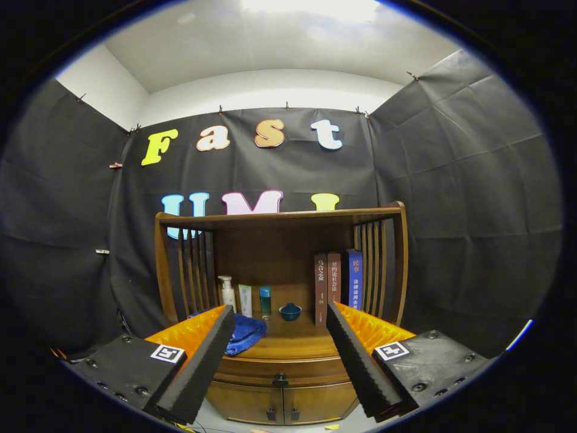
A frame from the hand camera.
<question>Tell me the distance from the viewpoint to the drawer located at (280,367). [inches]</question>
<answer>12.4 inches</answer>
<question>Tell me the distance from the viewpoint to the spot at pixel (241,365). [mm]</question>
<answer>313 millimetres</answer>
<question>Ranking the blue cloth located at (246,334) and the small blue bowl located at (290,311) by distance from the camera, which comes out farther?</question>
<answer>The small blue bowl</answer>
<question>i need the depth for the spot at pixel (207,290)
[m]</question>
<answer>0.586 metres</answer>
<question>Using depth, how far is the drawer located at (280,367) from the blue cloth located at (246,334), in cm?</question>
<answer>13.3 centimetres</answer>
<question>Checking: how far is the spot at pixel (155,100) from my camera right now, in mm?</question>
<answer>1266 millimetres</answer>
